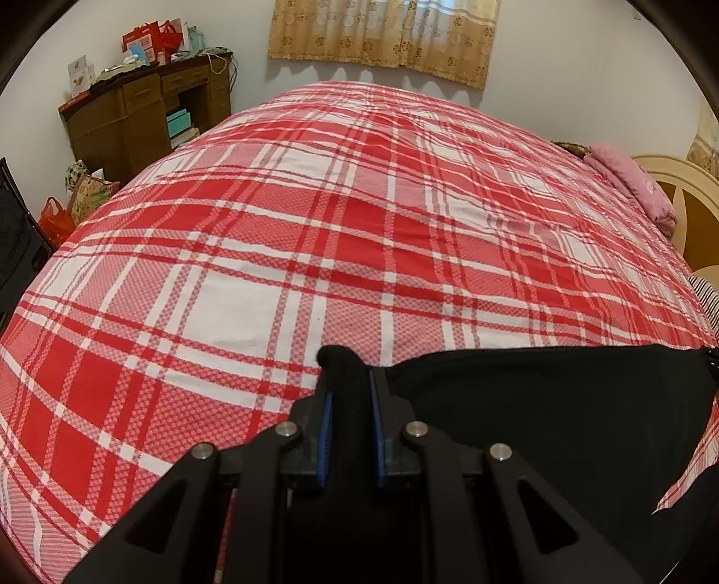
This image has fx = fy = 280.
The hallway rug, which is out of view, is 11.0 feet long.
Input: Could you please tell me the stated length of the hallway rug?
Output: 11.0 feet
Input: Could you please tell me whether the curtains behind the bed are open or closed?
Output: They are closed.
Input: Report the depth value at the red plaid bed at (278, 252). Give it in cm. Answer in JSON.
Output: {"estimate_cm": 15.1}
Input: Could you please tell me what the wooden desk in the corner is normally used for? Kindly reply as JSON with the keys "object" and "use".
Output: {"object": "wooden desk", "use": "working or writing at and storing things"}
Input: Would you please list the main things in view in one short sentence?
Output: I can see a bed with a plaid cover, a black cloth item, gripper jaws, a wooden desk with items on it, bags, a pink bundle and patterned curtains.
